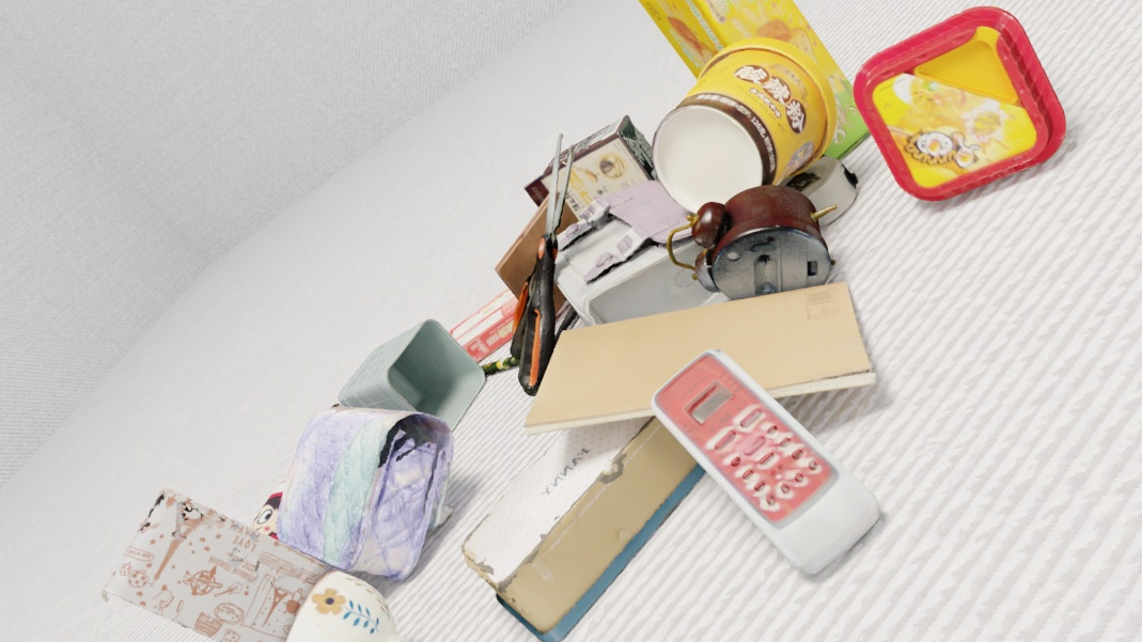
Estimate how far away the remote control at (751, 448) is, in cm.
53.5
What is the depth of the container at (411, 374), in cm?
97.8
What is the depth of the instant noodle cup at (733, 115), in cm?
76.4
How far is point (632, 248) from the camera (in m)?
0.797
